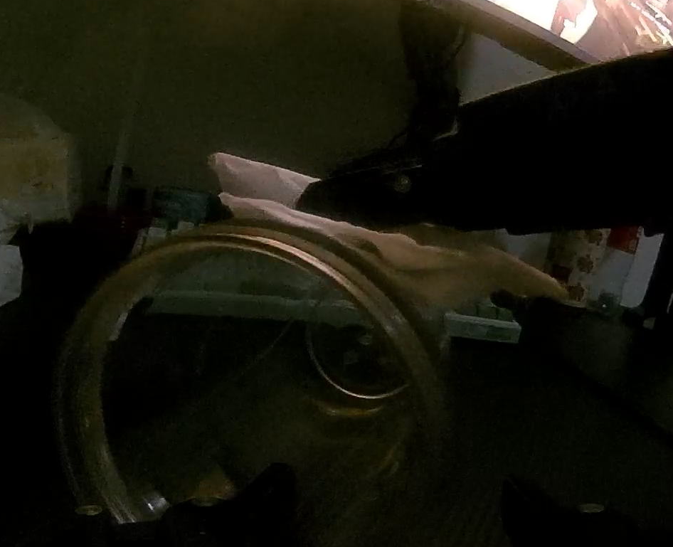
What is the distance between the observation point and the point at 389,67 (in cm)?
64.6

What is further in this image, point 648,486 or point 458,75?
point 458,75

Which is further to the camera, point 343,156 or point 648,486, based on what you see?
point 343,156

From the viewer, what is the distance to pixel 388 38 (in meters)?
0.64

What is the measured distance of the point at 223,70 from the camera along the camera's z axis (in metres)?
0.60

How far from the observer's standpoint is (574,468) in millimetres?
239

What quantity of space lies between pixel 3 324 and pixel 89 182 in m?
0.37

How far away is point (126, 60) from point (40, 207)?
23.4 centimetres

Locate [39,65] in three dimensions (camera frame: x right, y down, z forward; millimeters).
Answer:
(-361, -264, 546)

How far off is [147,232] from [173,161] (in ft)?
0.69

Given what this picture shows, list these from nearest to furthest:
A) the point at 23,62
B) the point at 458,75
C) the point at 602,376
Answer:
the point at 602,376
the point at 23,62
the point at 458,75

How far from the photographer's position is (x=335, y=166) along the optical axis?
0.66 meters

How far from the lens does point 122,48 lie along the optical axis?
0.57 meters

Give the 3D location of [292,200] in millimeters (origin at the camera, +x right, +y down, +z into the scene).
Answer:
(-15, -24, 176)

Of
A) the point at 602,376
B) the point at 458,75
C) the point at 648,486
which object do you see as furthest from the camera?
the point at 458,75

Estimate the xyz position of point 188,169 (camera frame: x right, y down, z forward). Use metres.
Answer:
(-0.176, -0.127, 0.616)

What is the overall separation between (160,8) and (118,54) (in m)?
0.07

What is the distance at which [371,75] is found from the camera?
64.3 centimetres

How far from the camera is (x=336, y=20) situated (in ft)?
2.00

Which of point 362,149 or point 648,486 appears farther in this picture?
point 362,149

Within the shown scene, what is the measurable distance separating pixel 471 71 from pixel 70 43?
0.52 metres

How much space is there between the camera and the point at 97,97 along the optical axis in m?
0.57

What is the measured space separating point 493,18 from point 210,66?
334 mm
